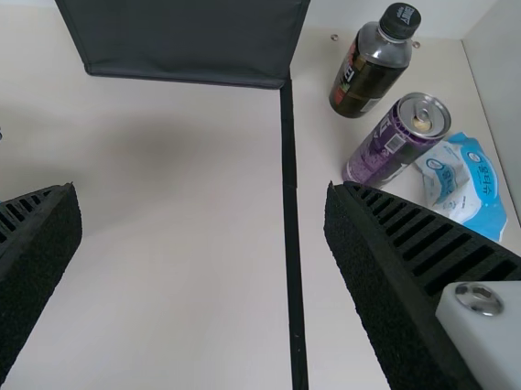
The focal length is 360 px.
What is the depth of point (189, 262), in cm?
42.5
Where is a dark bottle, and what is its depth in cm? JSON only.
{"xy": [374, 64], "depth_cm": 42.9}
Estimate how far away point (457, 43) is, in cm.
61.9
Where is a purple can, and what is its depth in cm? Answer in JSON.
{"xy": [392, 144], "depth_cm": 37.1}
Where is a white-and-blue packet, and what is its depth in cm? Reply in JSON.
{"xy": [466, 185], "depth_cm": 41.6}
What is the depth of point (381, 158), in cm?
39.8
